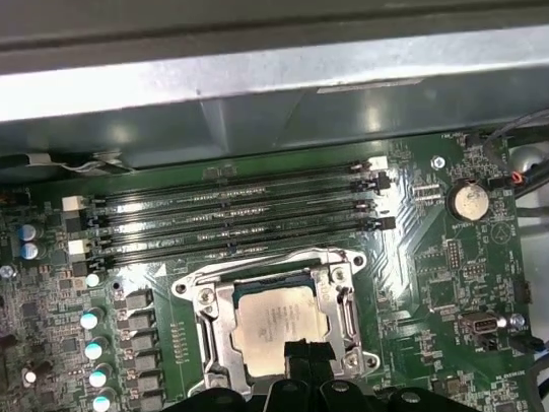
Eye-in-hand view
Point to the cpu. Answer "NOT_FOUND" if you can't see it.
[275, 325]
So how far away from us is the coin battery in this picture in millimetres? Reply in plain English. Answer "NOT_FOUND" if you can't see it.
I'd estimate 220 millimetres.
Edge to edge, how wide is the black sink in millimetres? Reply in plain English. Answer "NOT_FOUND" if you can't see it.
NOT_FOUND
